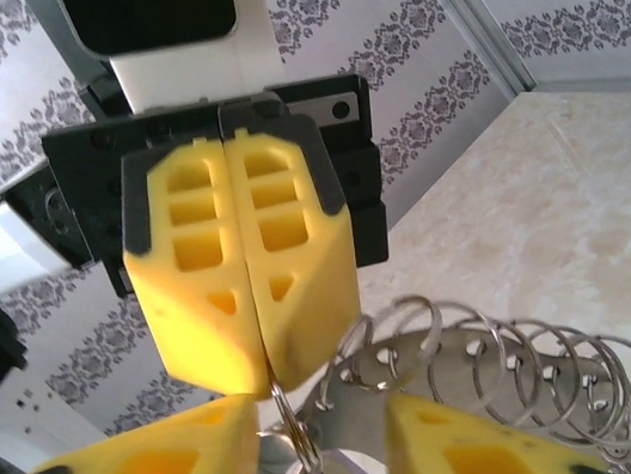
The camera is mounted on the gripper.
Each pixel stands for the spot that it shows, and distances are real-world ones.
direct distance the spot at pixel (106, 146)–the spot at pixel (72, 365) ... 75.5 cm
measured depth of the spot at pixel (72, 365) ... 77.1 cm
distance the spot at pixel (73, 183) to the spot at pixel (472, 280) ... 49.7 cm
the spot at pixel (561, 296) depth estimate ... 45.2 cm
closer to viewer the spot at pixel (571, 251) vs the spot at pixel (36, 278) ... The spot at pixel (36, 278)
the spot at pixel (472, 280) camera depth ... 55.9 cm
